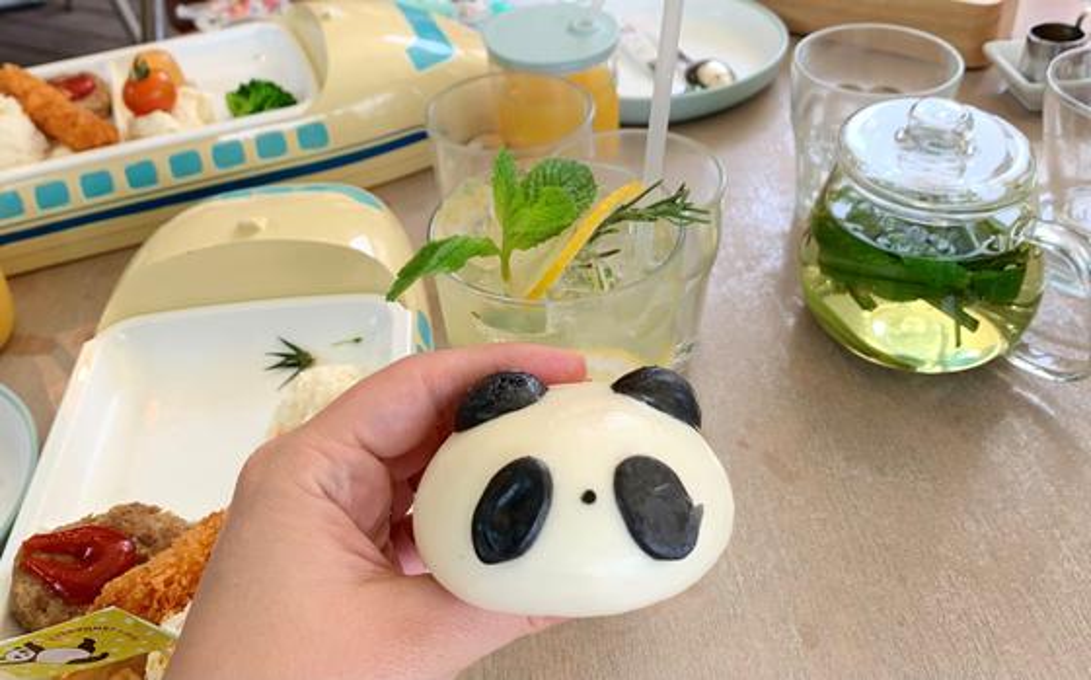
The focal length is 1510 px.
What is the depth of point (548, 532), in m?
0.369
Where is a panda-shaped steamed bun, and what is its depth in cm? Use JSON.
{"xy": [573, 497], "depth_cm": 37.1}
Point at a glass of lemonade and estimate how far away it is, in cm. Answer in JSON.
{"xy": [601, 279], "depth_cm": 50.0}
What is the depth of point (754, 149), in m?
0.665
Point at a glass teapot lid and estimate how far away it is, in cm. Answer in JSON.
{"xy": [938, 156], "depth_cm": 50.4}
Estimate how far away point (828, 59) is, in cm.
64.6
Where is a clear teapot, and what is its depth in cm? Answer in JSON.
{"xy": [943, 248], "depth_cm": 50.9}
